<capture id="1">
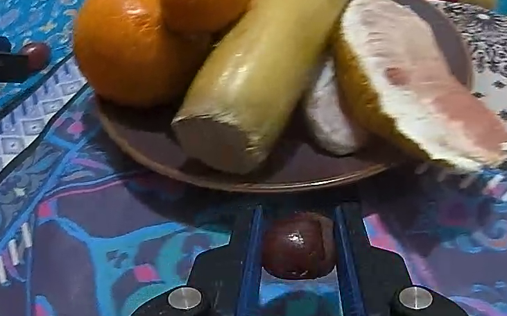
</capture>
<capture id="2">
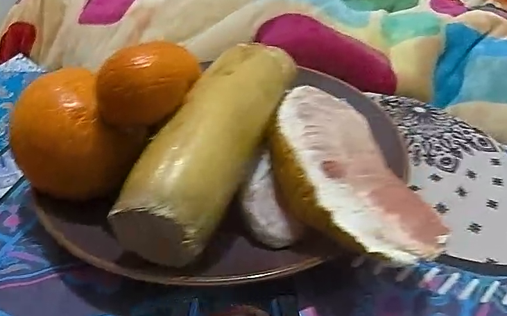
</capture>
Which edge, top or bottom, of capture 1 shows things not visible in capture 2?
bottom
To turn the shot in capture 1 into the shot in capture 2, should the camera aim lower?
no
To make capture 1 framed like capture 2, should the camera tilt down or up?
up
